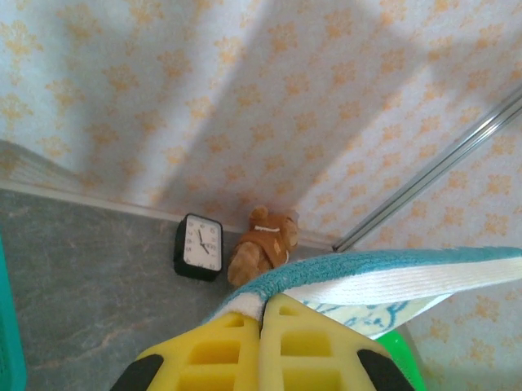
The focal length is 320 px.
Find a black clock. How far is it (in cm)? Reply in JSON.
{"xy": [198, 244], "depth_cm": 72.2}
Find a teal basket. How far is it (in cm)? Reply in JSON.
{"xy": [13, 375], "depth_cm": 36.1}
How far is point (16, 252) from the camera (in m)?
0.540
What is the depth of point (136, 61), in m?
0.516
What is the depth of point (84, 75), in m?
0.516
